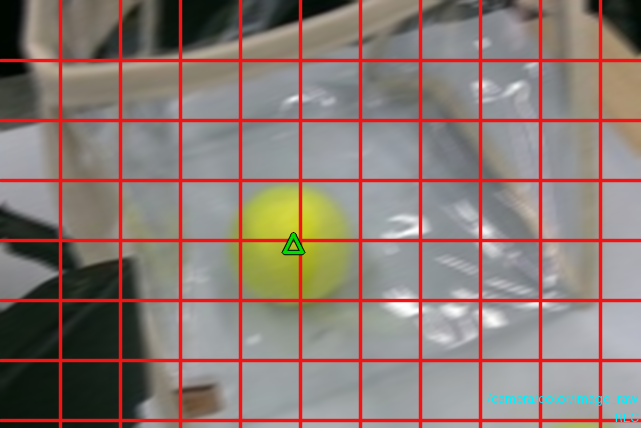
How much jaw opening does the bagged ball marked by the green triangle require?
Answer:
6.4cm
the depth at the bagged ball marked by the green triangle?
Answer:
31.4cm
